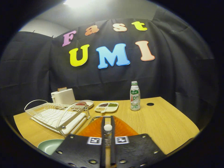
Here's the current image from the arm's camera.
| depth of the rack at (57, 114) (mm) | 353 |
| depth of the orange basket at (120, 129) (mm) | 89 |
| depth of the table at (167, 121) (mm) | 217 |
